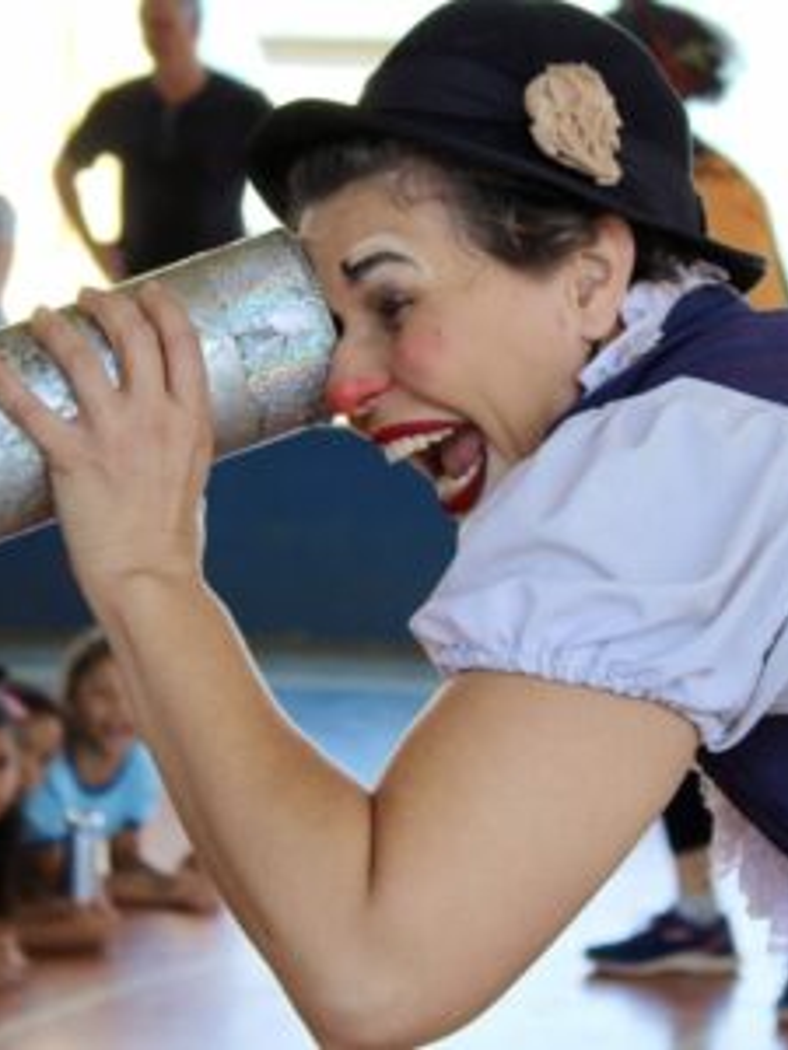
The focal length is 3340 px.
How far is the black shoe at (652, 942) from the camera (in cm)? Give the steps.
Opposite edges: (584, 953), (737, 948)
Actual size parallel to the image plane: about 23.8 cm
Size in pixels = sqrt((737 - 584)^2 + (953 - 948)^2) = 153 px
Distance = focal length * actual size / size in pixels = 3340 * 23.8 / 153 = 519.6 cm
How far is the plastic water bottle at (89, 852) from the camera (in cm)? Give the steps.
Opposite edges: (91, 810), (89, 905)
Actual size parallel to the image plane: about 16.0 cm
Size in pixels = sqrt((91 - 89)^2 + (905 - 810)^2) = 95 px
Distance = focal length * actual size / size in pixels = 3340 * 16.0 / 95 = 562.5 cm
